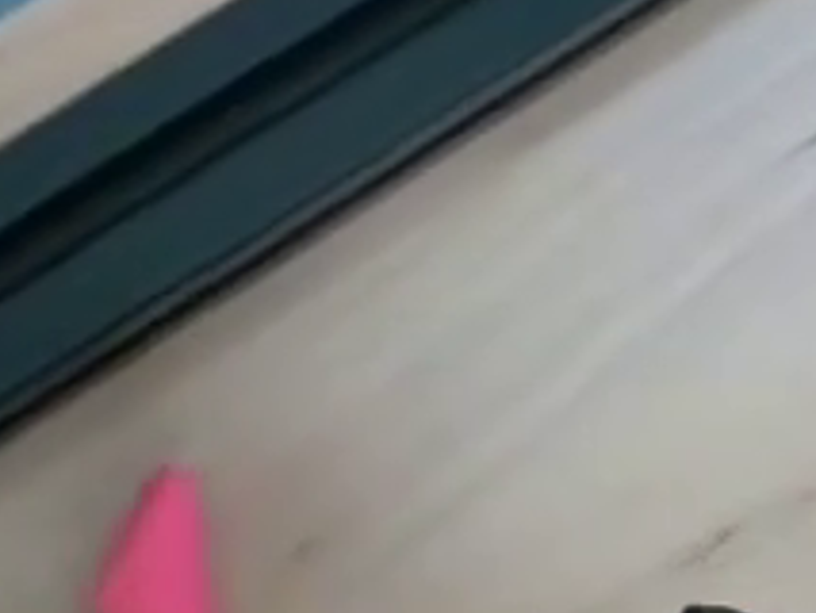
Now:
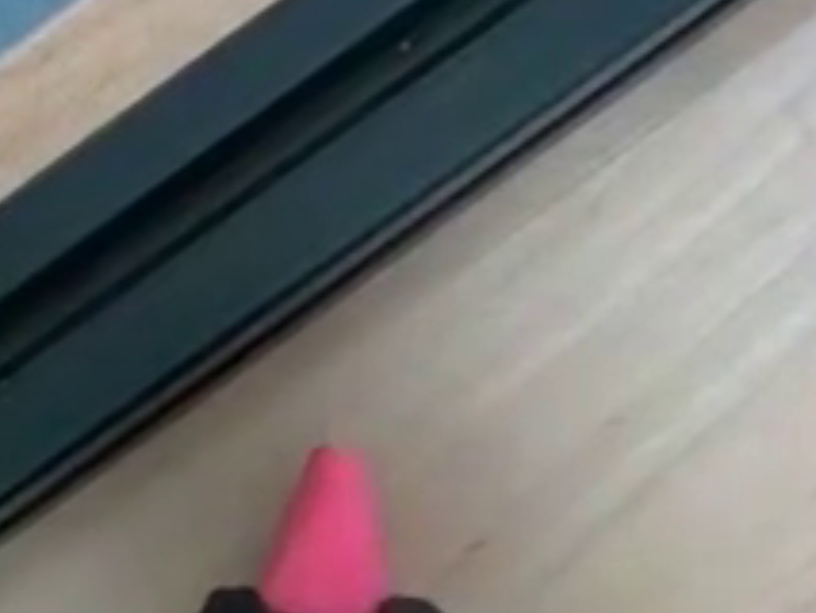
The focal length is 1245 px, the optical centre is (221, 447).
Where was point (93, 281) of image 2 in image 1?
out of view
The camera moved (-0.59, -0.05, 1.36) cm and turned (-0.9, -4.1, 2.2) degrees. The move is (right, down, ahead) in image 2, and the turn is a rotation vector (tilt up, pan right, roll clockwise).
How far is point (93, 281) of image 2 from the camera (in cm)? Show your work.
Same point in image 1: out of view, so can't triangulate
Depth ≈ 10.3 cm
